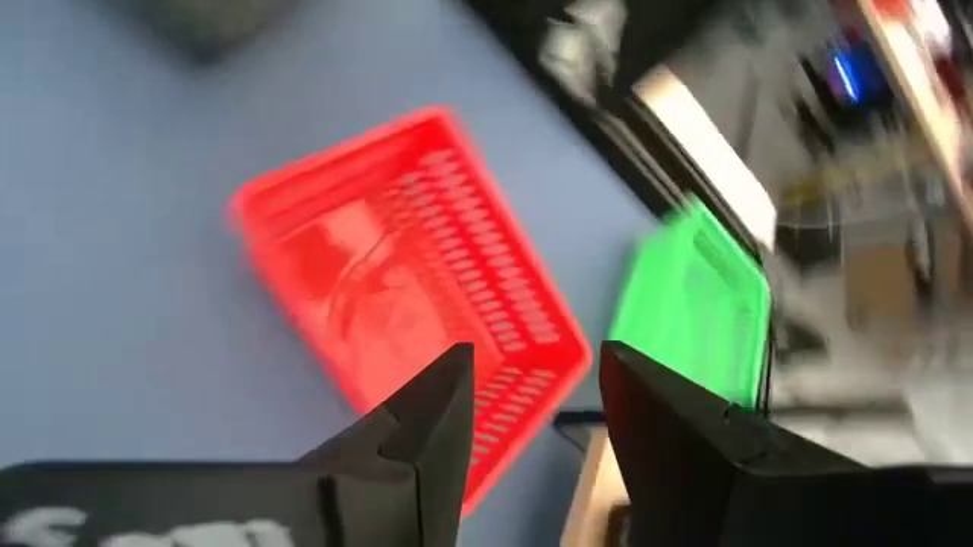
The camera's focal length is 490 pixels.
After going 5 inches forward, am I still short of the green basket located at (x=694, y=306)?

yes

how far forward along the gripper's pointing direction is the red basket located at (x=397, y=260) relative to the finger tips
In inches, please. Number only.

6

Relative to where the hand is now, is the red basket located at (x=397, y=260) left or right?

left

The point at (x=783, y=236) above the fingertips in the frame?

yes

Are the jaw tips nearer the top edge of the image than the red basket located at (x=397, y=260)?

no

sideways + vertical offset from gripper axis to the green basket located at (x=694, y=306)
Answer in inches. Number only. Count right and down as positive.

(7, 5)

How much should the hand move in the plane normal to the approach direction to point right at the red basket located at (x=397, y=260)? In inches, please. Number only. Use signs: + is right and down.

(-2, 1)

